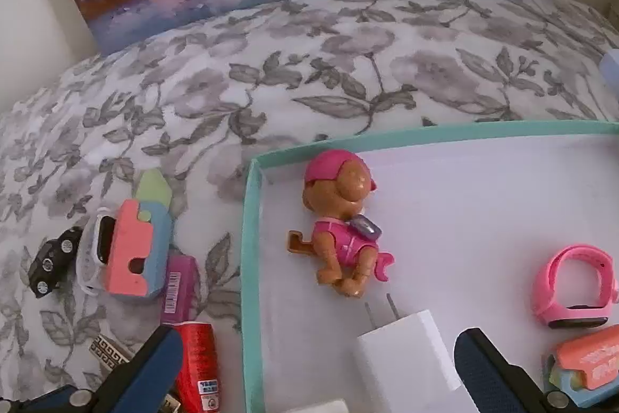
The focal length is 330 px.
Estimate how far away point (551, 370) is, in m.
0.13
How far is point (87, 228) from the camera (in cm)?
20.9
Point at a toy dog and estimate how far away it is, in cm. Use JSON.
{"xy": [338, 180], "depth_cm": 16.3}
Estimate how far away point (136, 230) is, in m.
0.20
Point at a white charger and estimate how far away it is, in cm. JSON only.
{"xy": [406, 365], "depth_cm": 13.2}
